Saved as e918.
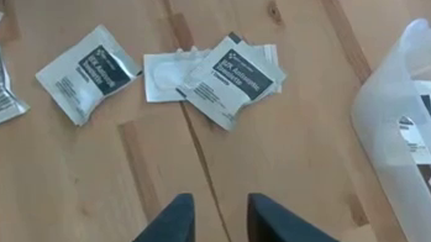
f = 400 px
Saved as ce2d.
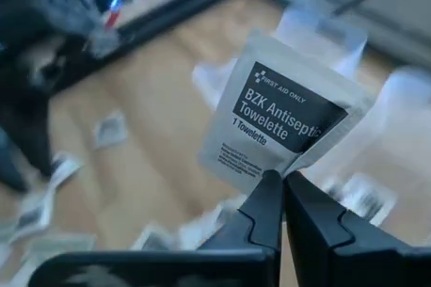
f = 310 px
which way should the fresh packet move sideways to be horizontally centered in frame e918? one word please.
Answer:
Right.
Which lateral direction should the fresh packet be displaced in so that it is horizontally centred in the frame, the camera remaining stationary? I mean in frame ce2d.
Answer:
Left.
